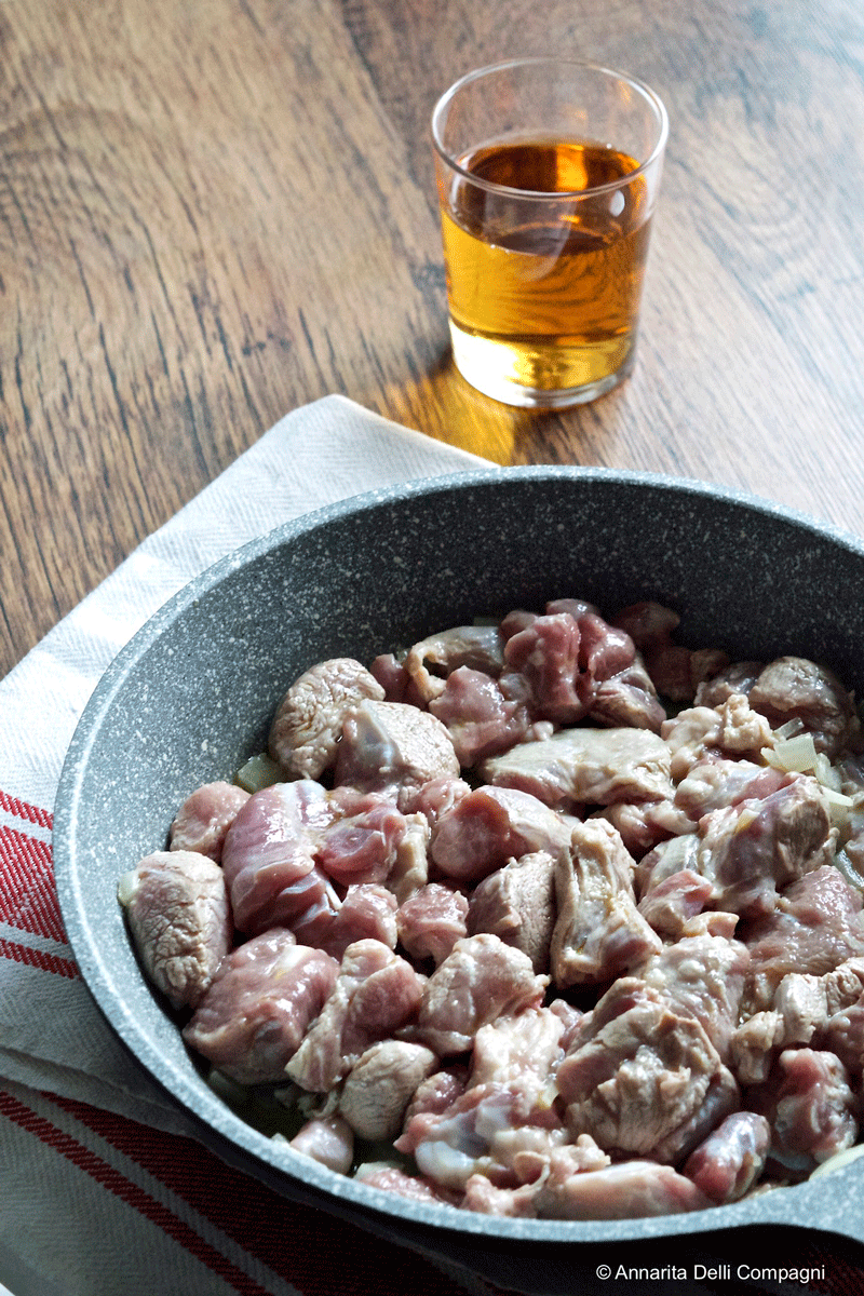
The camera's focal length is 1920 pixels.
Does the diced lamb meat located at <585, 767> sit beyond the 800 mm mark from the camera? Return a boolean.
false
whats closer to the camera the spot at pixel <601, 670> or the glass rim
the spot at pixel <601, 670>
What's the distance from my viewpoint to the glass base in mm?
approximately 627 mm
